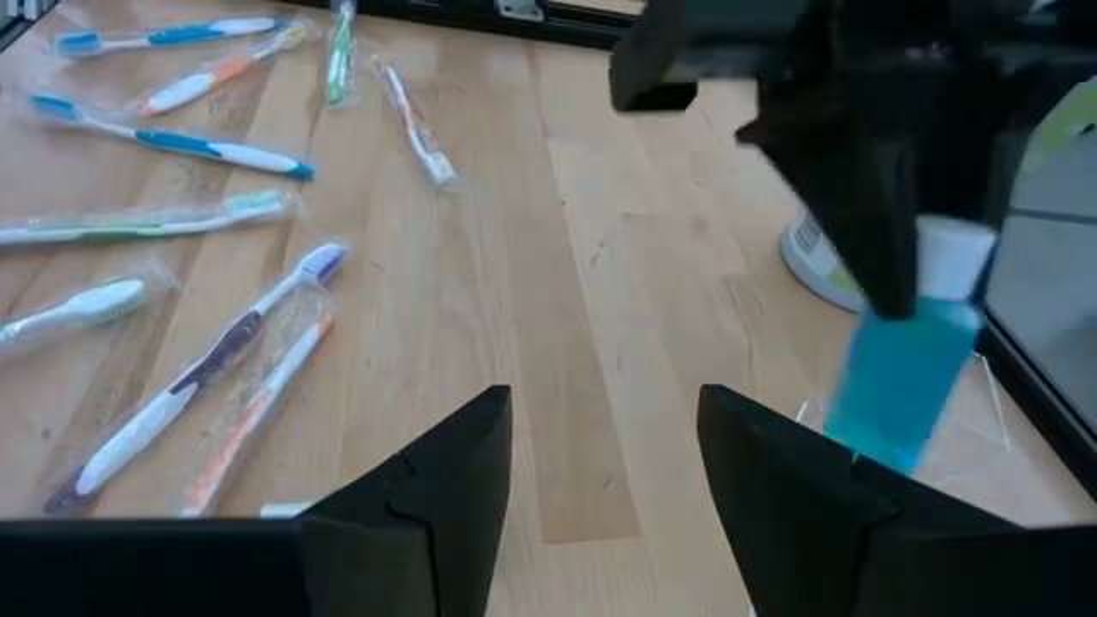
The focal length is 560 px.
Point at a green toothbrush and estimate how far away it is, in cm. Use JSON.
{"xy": [345, 41], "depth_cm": 51.6}
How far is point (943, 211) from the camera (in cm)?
17.9
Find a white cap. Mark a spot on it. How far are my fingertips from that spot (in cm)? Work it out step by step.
Where the fingertips would meet: pixel (604, 405), depth ≈ 10.9 cm
White cap: pixel (957, 240), depth ≈ 16.6 cm
Ahead = object depth − fingertip depth = 16.6 − 10.9 = 5.7 cm
Right of the fingertips ≈ 11.2 cm
Down from the fingertips ≈ -4.0 cm
Distance = √(ahead² + right² + down²) = √(5.7² + 11.2² + (-4.0)²) = 13.2 cm
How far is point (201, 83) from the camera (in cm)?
43.3
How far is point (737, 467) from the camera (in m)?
0.087
